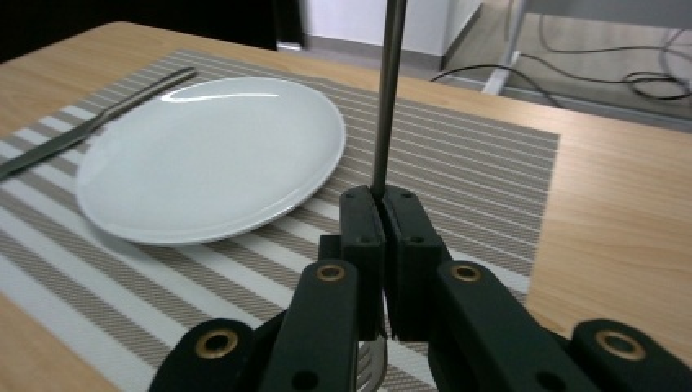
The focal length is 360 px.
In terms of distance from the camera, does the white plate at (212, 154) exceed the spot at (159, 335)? Yes
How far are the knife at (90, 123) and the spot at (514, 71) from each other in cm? 161.7
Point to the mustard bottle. Not visible
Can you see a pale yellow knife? No
